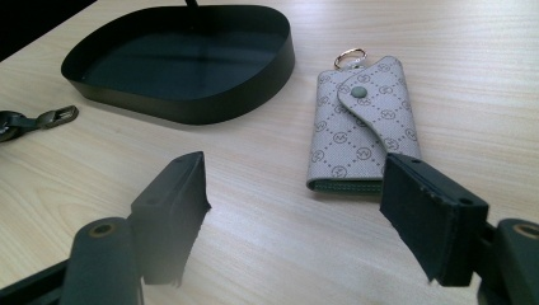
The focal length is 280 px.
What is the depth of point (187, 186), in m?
0.082
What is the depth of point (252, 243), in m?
0.166
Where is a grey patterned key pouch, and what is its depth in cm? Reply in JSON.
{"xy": [364, 118], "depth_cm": 16.9}
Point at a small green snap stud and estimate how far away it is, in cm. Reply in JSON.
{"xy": [357, 92], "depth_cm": 18.4}
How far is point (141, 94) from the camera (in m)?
0.245
